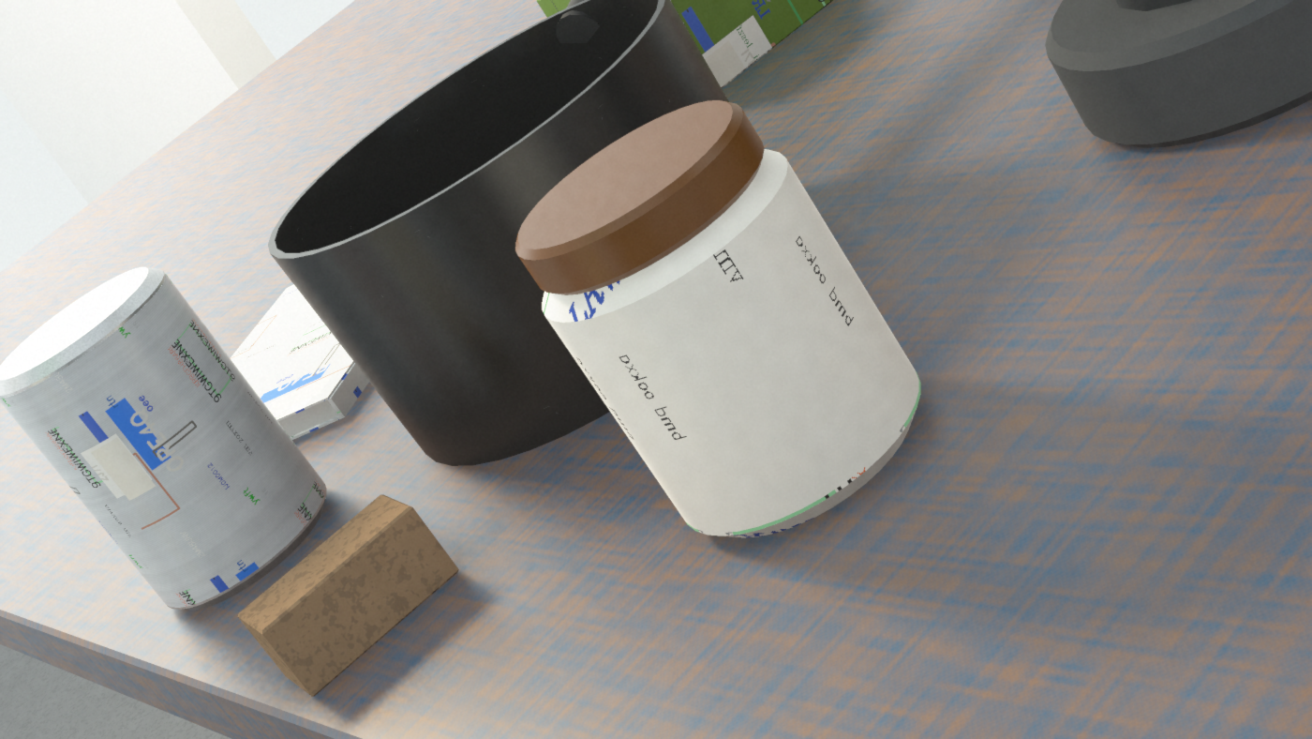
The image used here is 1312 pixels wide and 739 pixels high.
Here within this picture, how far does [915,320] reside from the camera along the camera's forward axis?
609 mm

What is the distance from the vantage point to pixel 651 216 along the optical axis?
50.3 centimetres

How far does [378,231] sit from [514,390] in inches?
2.82

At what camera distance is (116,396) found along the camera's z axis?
702 millimetres

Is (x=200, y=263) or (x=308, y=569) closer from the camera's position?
(x=308, y=569)

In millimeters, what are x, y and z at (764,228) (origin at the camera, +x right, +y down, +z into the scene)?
(27, -36, 513)

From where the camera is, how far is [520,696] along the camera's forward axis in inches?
21.59

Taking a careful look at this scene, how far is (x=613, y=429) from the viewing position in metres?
0.669

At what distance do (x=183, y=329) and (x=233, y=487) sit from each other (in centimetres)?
5.9

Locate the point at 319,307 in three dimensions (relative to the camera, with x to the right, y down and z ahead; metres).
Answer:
(-0.118, -0.022, 0.707)

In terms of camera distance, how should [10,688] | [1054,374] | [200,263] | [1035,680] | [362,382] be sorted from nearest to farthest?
[1035,680], [1054,374], [362,382], [200,263], [10,688]

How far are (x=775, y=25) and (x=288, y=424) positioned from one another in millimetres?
295

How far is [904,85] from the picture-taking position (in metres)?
0.796

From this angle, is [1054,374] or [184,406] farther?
[184,406]

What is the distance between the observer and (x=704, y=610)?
0.531 meters

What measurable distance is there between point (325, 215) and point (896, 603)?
0.365 meters

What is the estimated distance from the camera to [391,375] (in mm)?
704

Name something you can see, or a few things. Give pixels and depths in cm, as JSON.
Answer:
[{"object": "jar", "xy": [721, 323], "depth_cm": 51.1}, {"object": "box", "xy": [349, 593], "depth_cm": 62.5}]
